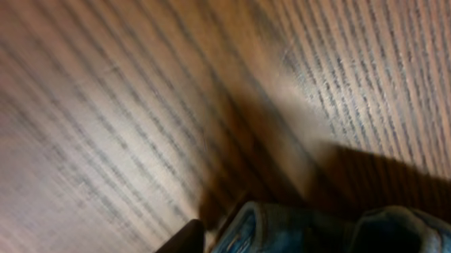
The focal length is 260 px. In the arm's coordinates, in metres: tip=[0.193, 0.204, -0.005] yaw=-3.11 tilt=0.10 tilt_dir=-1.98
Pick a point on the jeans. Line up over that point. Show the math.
Jeans: at (286, 245)
Where the gripper would land: (251, 233)
Gap right in the picture ≈ 0.013 m
Gap up in the picture ≈ -0.003 m
Picture right, in the arm's axes = (cos(yaw), sin(yaw)) = (cos(-3.11), sin(-3.11)) = (-1.000, -0.032)
Picture up, in the arm's axes = (-sin(yaw), cos(yaw)) = (0.032, -1.000)
Move = gap right × picture right + gap up × picture up = 0.013 × (-1.000, -0.032) + (-0.003) × (0.032, -1.000) = (-0.013, 0.003) m
New position = tip + move = (0.193, 0.204) + (-0.013, 0.003) = (0.180, 0.207) m
Length of the move = √((-0.013)² + 0.003²) = 0.013 m
Lined up to begin with (within 0.02 m)? 0.013 < 0.02, so yes
